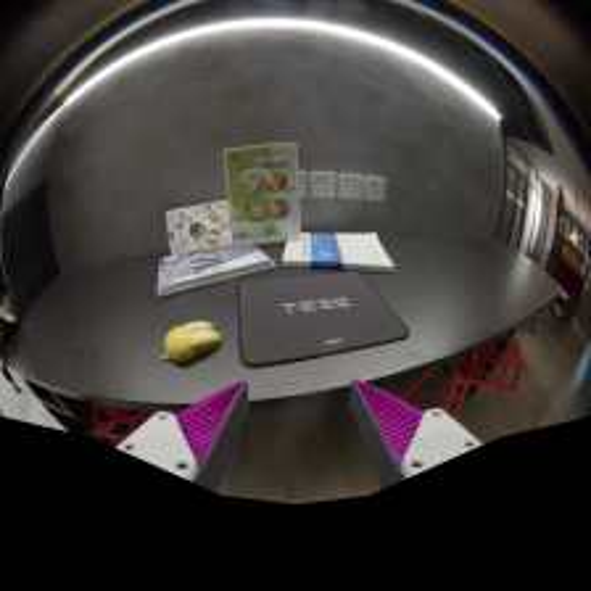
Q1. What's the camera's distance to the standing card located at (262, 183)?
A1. 0.617 m

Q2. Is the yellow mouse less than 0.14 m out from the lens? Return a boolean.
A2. false

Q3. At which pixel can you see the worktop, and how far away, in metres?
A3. (449, 331), 0.391 m

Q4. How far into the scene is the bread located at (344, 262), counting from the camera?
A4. I can't spot any bread.

